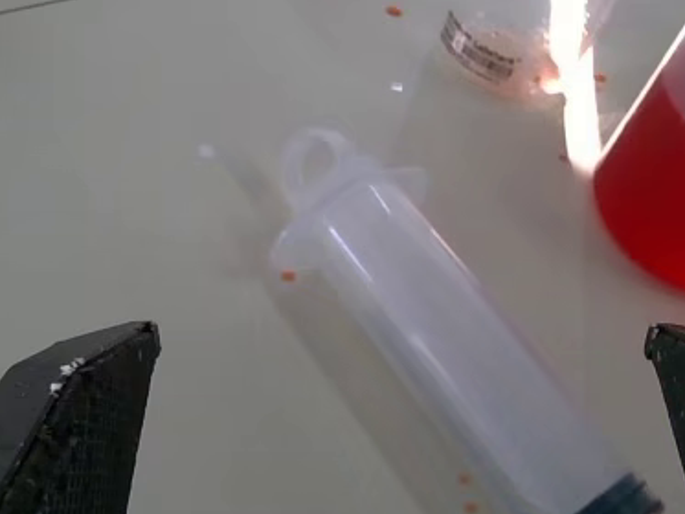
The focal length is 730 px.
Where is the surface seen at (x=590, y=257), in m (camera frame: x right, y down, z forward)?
(0.095, 0.000, 0.277)

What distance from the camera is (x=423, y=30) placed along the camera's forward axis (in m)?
0.347

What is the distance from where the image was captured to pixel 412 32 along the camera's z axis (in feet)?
1.130

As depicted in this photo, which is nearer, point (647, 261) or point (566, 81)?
point (647, 261)

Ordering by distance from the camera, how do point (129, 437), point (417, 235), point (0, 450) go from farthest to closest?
point (417, 235) > point (129, 437) > point (0, 450)

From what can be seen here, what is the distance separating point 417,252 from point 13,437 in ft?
0.538

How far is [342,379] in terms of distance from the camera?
214 millimetres

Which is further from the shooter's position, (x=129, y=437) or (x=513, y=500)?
(x=513, y=500)

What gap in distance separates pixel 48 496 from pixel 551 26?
293 millimetres

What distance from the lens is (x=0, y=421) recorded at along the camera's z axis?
6.7 cm

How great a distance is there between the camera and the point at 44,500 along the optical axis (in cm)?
6.5

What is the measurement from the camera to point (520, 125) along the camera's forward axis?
1.050ft

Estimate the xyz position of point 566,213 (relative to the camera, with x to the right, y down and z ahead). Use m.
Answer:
(0.089, -0.017, 0.290)

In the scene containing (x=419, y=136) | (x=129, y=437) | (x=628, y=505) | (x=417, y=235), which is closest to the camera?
(x=129, y=437)

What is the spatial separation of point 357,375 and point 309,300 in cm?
2.9

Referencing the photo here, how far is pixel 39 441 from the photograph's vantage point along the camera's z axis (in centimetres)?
6.5

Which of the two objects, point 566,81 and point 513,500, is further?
point 566,81

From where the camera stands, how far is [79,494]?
7.2cm

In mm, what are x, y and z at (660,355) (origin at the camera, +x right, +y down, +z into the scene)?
(45, 14, 101)

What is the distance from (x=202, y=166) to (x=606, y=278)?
0.154 meters

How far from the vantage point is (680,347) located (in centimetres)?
9.6

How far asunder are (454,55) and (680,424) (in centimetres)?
25.0

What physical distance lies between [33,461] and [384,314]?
154mm
